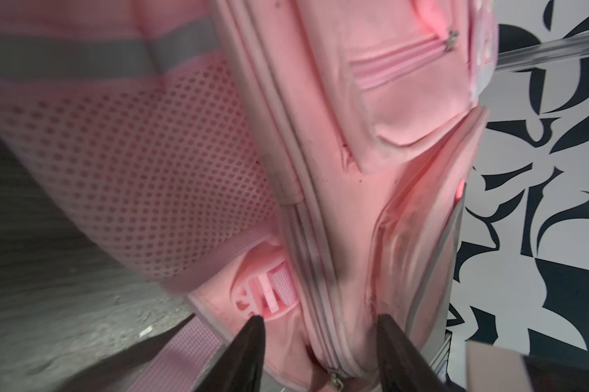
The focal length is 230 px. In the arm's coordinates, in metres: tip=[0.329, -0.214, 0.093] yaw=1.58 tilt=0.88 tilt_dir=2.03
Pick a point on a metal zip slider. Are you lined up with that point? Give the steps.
Metal zip slider: at (335, 380)
Spot straight below the gripper: (254, 294)
Error right in the picture ≈ 0.041 m
Error up in the picture ≈ -0.062 m
Picture right, in the arm's axes = (cos(yaw), sin(yaw)) = (cos(1.58), sin(1.58)) = (-0.009, 1.000)
Picture up, in the arm's axes = (-sin(yaw), cos(yaw)) = (-1.000, -0.009)
Move = error right × picture right + error up × picture up = 0.041 × (-0.009, 1.000) + (-0.062) × (-1.000, -0.009) = (0.062, 0.042) m
Goal = tip + move = (0.329, -0.214) + (0.062, 0.042) = (0.391, -0.172) m
Length of the move = √(0.062² + 0.042²) = 0.075 m
Lined up (within 0.02 m)? 0.075 ≥ 0.02, so no
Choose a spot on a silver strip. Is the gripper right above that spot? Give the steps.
Silver strip: at (86, 57)
Spot straight below the gripper: (254, 294)
Error right in the picture ≈ -0.056 m
Error up in the picture ≈ 0.091 m
Picture right, in the arm's axes = (cos(yaw), sin(yaw)) = (cos(1.58), sin(1.58)) = (-0.009, 1.000)
Picture up, in the arm's axes = (-sin(yaw), cos(yaw)) = (-1.000, -0.009)
Move = error right × picture right + error up × picture up = -0.056 × (-0.009, 1.000) + 0.091 × (-1.000, -0.009) = (-0.090, -0.057) m
Goal = tip + move = (0.329, -0.214) + (-0.090, -0.057) = (0.239, -0.271) m
Length of the move = √((-0.090)² + (-0.057)²) = 0.107 m
Lined up (within 0.02 m)? 0.107 ≥ 0.02, so no
